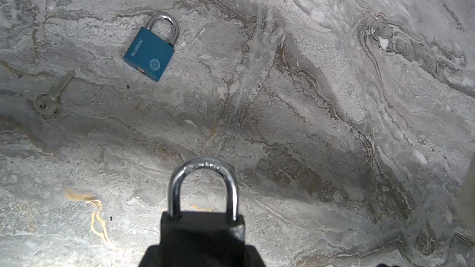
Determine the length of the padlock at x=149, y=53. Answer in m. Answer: 0.065 meters
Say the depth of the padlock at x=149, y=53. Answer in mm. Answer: 221 millimeters
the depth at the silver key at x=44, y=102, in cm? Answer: 20.1 centimeters
